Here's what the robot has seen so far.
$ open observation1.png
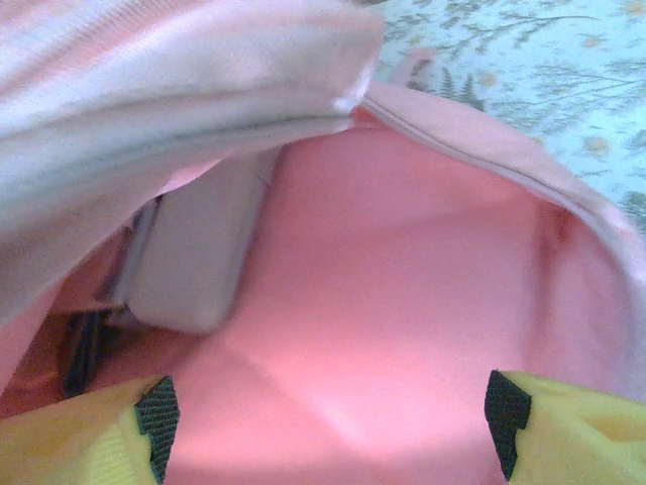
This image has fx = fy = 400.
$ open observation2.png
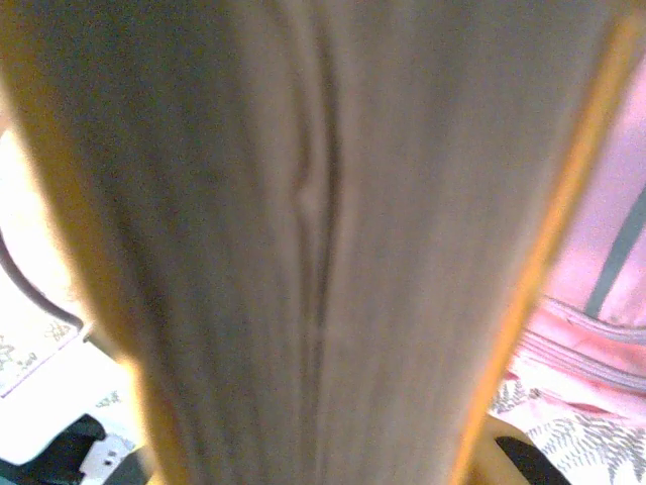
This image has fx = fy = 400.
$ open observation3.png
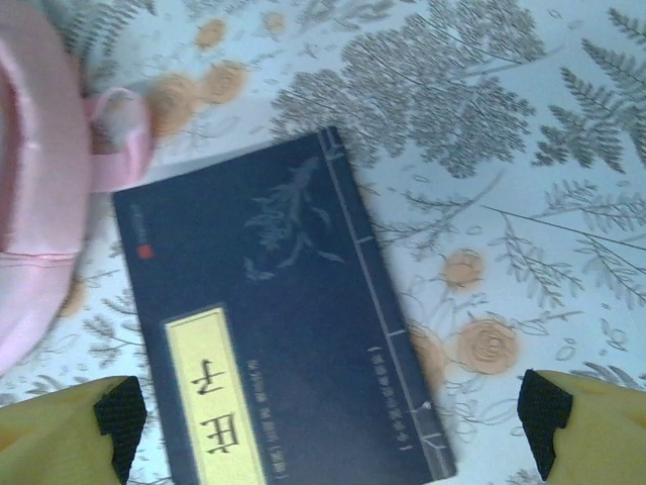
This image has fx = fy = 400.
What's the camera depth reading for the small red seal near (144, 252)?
210 mm
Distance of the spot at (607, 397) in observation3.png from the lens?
74 mm
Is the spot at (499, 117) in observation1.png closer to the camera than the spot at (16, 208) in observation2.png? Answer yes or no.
Yes
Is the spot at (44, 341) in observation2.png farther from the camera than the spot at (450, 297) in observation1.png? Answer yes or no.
Yes
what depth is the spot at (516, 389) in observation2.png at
387 mm
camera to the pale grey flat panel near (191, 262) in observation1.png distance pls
230 mm
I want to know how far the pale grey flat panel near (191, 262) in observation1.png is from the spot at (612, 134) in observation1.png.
300 mm
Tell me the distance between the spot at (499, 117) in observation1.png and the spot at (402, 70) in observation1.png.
115 mm
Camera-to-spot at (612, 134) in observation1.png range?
277 mm
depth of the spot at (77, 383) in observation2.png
322 mm
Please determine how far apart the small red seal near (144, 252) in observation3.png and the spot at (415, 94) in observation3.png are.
171 mm
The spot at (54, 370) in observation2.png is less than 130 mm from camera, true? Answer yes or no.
No
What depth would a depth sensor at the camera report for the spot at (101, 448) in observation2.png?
414 mm
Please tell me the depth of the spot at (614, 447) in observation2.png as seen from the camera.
291 mm
